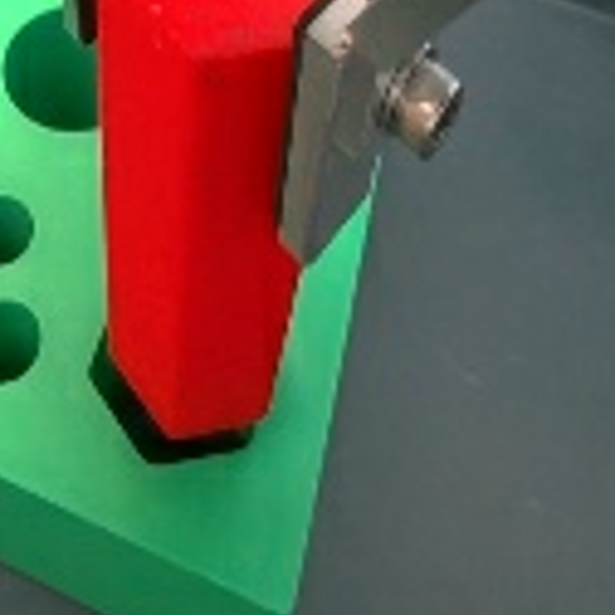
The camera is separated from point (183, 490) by 0.201 m.
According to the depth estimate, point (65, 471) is 0.196 m from the camera.
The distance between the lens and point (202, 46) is 0.113 m.
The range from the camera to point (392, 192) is 0.335 m.
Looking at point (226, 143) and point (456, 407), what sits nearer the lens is point (226, 143).
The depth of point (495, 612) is 0.259 m.
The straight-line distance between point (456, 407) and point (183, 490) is 0.125 m.
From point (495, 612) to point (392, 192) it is 0.135 m.
